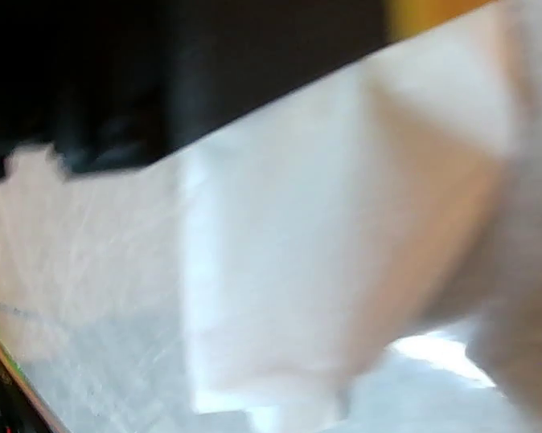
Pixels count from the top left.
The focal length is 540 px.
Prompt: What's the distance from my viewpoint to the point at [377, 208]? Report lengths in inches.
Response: 4.4 in

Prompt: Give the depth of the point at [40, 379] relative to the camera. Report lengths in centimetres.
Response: 31.0 cm

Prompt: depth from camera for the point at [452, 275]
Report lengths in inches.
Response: 4.4 in

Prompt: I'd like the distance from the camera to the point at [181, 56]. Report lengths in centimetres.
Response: 7.0 cm

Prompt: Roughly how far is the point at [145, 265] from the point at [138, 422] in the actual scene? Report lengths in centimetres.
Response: 7.6 cm

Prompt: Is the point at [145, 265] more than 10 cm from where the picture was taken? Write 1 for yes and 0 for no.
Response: 1

